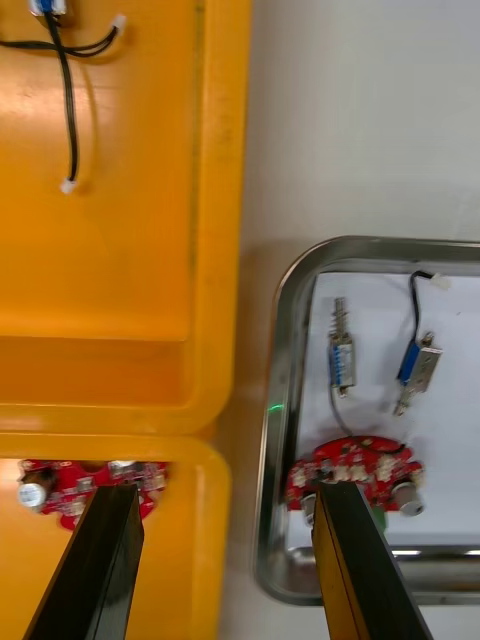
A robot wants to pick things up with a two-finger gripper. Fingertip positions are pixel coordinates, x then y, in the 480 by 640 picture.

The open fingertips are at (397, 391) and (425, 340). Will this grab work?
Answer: No

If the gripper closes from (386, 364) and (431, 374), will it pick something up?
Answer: Yes

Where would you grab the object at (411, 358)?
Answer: [[383, 363], [438, 370]]

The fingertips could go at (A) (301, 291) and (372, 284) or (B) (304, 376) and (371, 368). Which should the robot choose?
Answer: B

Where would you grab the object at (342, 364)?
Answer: [[309, 350], [367, 353]]

